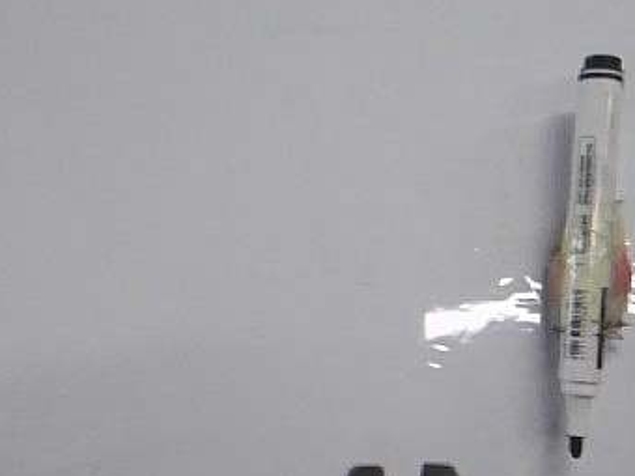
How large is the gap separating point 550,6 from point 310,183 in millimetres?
111

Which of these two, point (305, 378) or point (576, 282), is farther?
point (305, 378)

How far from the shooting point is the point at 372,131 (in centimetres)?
33.7

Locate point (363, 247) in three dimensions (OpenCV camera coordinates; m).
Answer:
(0.017, 0.003, 0.332)

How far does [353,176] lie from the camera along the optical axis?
13.20 inches

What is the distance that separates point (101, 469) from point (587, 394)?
0.556ft

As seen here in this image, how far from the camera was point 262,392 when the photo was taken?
0.33 metres

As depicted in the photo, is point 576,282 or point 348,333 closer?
point 576,282

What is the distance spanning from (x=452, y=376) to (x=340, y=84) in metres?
0.11

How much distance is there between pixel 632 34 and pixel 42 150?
21.9cm

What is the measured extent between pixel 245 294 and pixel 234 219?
2.7 centimetres

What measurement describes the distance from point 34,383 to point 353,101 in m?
0.15

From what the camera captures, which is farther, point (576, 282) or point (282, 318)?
point (282, 318)

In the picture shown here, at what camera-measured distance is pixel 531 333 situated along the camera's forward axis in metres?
0.33

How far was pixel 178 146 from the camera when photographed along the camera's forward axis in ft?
1.11

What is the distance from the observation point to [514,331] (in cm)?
32.6

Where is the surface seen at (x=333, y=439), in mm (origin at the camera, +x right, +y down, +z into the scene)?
(6, 71, 325)

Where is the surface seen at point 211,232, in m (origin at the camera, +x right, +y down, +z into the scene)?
(-0.038, -0.002, 0.336)

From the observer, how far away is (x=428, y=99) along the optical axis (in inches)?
13.28

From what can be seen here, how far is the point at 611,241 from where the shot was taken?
0.31 metres

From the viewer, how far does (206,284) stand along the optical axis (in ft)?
1.09
